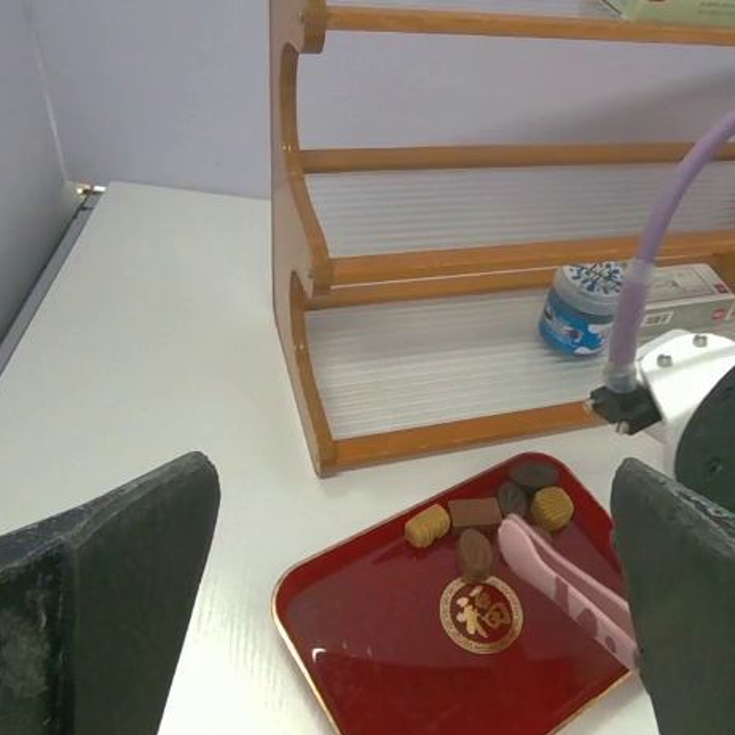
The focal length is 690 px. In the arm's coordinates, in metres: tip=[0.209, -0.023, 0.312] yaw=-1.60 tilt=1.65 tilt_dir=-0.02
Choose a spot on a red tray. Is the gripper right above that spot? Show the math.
Red tray: pixel (439, 694)
Spot straight below the gripper: below the image
Gap right in the image ≈ 0.059 m
Gap up in the image ≈ 0.064 m
Image right, in the arm's axes = (cos(yaw), sin(yaw)) = (cos(-1.60), sin(-1.60)) = (-0.029, -1.000)
Image up, in the arm's axes = (-sin(yaw), cos(yaw)) = (1.000, -0.029)
Move = gap right × image right + gap up × image up = 0.059 × (-0.029, -1.000) + 0.064 × (1.000, -0.029) = (0.062, -0.061) m
Goal = tip + move = (0.209, -0.023) + (0.062, -0.061) = (0.271, -0.084) m
Distance to move = √(0.062² + (-0.061)²) = 0.087 m
Lined up (within 0.02 m)? 0.087 ≥ 0.02, so no
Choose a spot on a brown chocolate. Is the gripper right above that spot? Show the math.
Brown chocolate: pixel (472, 546)
Spot straight below the gripper: below the image
Gap right in the image ≈ 0.079 m
Gap up in the image ≈ 0.160 m
Image right, in the arm's axes = (cos(yaw), sin(yaw)) = (cos(-1.60), sin(-1.60)) = (-0.029, -1.000)
Image up, in the arm's axes = (-sin(yaw), cos(yaw)) = (1.000, -0.029)
Move = gap right × image right + gap up × image up = 0.079 × (-0.029, -1.000) + 0.160 × (1.000, -0.029) = (0.158, -0.084) m
Goal = tip + move = (0.209, -0.023) + (0.158, -0.084) = (0.367, -0.107) m
Distance to move = √(0.158² + (-0.084)²) = 0.179 m
Lined up (within 0.02 m)? 0.179 ≥ 0.02, so no
